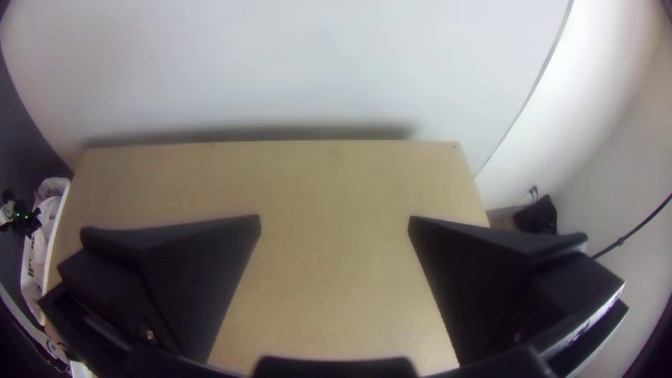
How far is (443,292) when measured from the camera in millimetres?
72

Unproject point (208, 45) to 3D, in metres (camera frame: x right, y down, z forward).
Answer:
(-0.290, -0.260, 0.445)

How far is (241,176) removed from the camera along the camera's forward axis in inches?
18.78

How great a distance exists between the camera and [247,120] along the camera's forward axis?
0.635 meters

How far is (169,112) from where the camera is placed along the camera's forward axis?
0.579 meters

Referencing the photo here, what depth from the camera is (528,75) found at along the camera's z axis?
511mm

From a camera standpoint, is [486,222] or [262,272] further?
[486,222]

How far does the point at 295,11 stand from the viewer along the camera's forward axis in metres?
0.411

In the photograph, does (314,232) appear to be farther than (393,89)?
No

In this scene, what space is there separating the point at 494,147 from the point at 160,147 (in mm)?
1103

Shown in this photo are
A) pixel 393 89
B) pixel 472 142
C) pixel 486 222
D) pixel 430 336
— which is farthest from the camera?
pixel 472 142

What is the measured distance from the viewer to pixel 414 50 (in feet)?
1.607

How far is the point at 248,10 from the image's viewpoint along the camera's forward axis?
0.396 meters

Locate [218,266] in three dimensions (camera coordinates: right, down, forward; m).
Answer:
(-0.041, 0.037, 0.070)

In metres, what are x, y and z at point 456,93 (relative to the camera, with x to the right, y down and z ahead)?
(0.331, -0.185, 0.587)

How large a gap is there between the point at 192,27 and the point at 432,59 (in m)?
0.562

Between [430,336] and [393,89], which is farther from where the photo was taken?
[393,89]

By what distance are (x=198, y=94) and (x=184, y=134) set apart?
182 millimetres

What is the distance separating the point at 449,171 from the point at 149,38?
78.4cm

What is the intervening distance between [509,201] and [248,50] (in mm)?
1534

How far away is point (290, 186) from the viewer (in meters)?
0.468

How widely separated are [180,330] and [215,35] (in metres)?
0.549

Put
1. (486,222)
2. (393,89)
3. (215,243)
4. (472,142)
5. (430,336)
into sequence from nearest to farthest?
1. (215,243)
2. (430,336)
3. (486,222)
4. (393,89)
5. (472,142)
